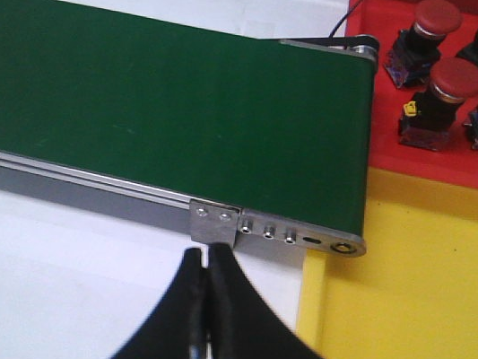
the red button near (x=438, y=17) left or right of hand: Right.
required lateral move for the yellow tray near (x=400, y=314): Right.
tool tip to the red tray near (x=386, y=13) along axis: 0.401 meters.
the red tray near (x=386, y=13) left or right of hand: Right.
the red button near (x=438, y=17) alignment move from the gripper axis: Right by 0.186 meters, then up by 0.052 meters.
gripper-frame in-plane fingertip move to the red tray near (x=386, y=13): Right by 0.189 meters, then up by 0.051 meters.
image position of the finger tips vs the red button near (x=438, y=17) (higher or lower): Lower.
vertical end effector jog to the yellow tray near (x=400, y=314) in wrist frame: Down by 0.142 meters.
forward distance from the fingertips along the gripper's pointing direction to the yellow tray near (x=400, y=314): 0.161 meters.
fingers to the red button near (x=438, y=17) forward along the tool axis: 0.284 meters.
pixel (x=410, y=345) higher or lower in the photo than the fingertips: Lower.
